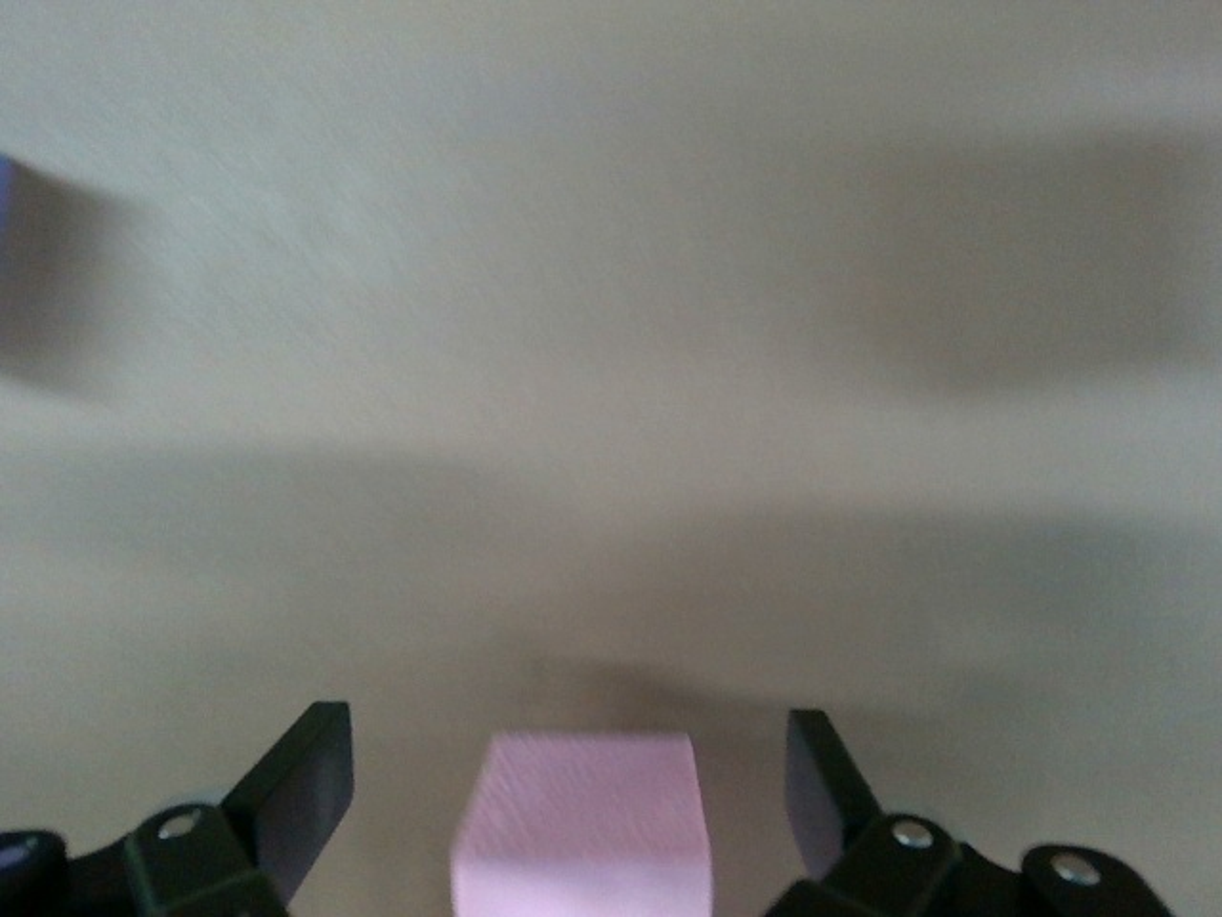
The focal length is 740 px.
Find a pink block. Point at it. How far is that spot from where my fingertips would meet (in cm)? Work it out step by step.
Where the fingertips would meet: at (570, 746), depth ≈ 16.4 cm
Pink block: at (583, 826), depth ≈ 16.3 cm
Forward = object depth − fingertip depth = 16.3 − 16.4 = -0.1 cm
Right of the fingertips ≈ 0.3 cm
Down from the fingertips ≈ 1.7 cm
Total distance = √(forward² + right² + down²) = √((-0.1)² + 0.3² + 1.7²) = 1.7 cm
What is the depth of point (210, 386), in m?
0.212
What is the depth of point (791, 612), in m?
0.217
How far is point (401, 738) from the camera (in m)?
0.225
